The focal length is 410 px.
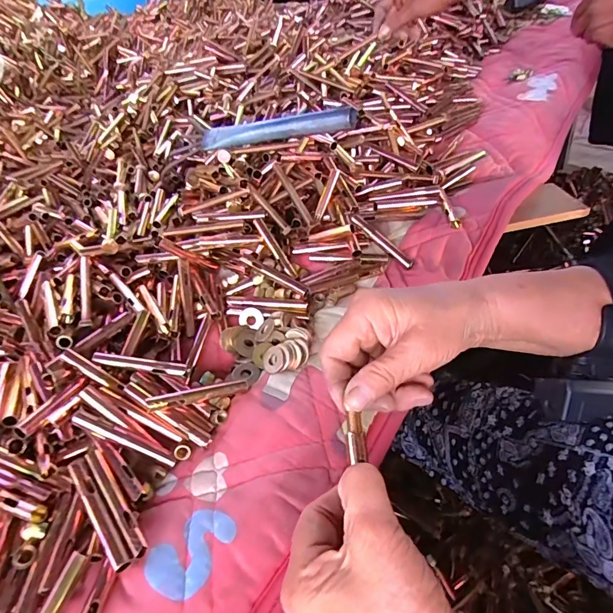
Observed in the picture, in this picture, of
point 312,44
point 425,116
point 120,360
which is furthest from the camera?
point 312,44

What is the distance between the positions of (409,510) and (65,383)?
0.486 metres

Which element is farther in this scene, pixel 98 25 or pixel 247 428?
pixel 98 25

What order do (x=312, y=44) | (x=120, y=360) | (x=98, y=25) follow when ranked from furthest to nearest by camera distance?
1. (x=98, y=25)
2. (x=312, y=44)
3. (x=120, y=360)

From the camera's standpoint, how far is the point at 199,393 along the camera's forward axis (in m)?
0.339

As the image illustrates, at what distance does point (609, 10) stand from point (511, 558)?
2.515 feet

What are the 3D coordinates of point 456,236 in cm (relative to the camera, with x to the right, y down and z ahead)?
(16.2, -7.6, 44.3)

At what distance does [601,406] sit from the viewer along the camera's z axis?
0.271 meters

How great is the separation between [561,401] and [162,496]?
290 millimetres

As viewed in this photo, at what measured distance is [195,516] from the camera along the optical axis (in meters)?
0.289

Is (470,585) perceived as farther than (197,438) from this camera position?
Yes

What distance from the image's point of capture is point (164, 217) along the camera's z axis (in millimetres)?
522

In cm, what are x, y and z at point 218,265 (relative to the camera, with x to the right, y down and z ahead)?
(-10.0, -4.6, 46.4)

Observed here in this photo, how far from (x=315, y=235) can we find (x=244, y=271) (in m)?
0.088

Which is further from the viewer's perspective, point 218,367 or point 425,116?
point 425,116

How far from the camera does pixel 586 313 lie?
0.840 feet

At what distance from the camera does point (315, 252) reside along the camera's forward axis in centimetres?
45.2

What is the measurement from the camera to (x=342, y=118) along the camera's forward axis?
453mm

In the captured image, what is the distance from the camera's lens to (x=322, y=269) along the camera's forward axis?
1.457ft

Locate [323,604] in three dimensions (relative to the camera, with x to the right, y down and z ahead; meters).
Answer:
(0.008, 0.134, 0.185)

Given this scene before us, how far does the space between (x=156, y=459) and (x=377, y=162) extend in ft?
1.347

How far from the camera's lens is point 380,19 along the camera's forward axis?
70.0cm

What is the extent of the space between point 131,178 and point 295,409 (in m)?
0.492
